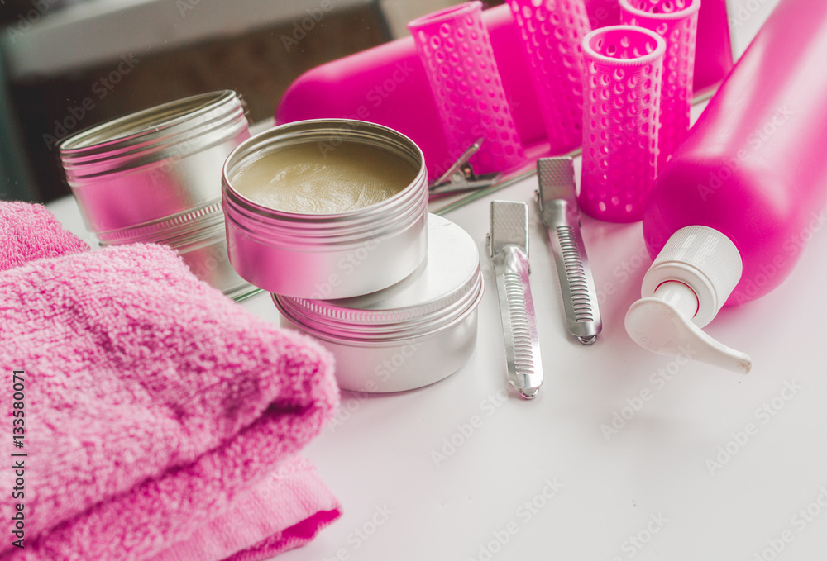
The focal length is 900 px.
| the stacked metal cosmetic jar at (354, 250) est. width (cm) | 6.9 |
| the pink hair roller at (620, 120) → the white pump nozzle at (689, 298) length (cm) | 9.6 |
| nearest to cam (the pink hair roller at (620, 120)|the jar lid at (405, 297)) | jar lid |
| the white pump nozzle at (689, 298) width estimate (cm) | 3.0 |
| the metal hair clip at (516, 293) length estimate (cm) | 8.1 |
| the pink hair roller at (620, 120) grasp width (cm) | 3.2 |
